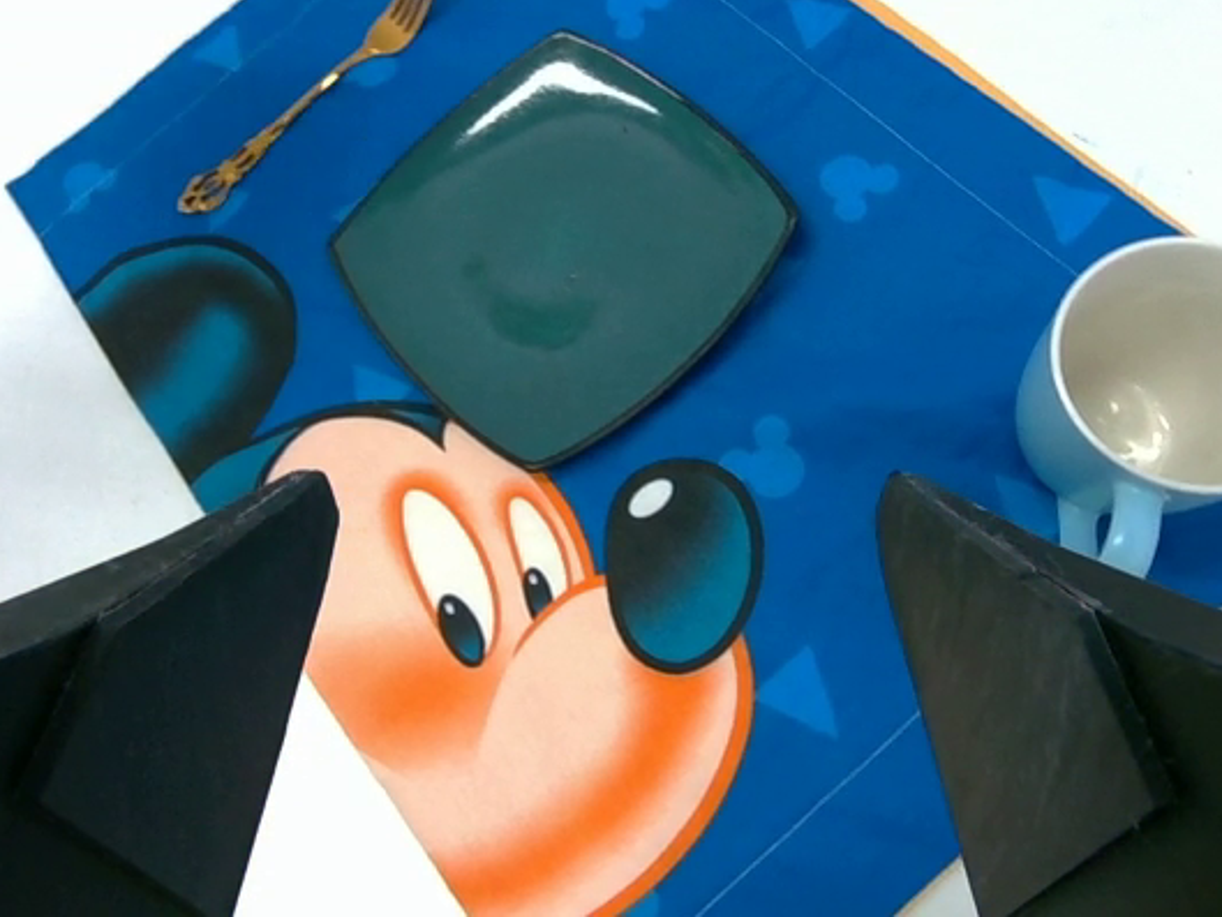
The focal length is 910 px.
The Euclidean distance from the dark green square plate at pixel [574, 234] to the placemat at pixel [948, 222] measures 0.171 meters.
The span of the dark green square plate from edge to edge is 0.182 meters.
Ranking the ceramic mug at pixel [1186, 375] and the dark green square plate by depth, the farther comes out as the dark green square plate.
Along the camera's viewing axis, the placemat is 0.407 meters out.
